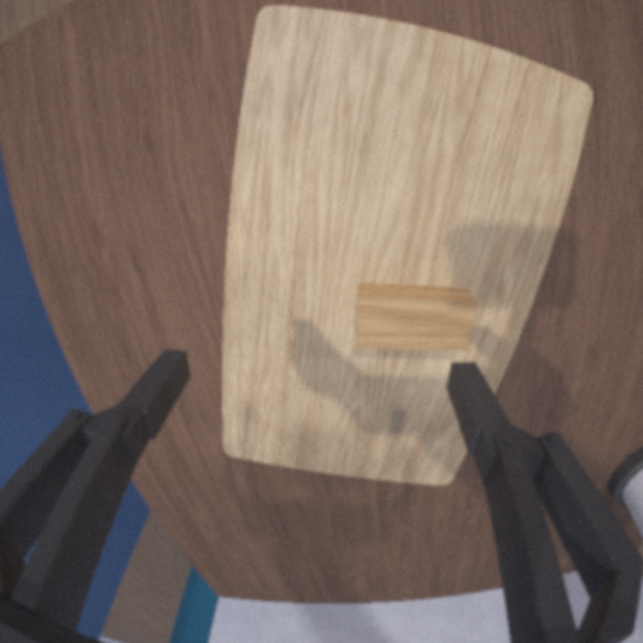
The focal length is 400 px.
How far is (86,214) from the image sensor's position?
0.251 m

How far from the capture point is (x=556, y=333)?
0.866ft

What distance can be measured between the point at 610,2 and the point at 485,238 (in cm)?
19.6

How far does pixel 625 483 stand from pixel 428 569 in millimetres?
265

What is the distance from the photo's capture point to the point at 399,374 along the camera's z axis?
0.951 ft

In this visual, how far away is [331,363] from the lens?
0.951ft

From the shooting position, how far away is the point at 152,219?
25.0 cm

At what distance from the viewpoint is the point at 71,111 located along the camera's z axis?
216mm

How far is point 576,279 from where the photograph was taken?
243 mm

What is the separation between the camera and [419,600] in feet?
1.642

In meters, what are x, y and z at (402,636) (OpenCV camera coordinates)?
(0.112, 0.467, 0.451)

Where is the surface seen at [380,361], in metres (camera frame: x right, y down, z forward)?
(0.043, 0.029, 0.286)

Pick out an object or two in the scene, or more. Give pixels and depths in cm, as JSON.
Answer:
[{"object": "block", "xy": [414, 316], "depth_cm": 24.3}]

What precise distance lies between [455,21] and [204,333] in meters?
0.270
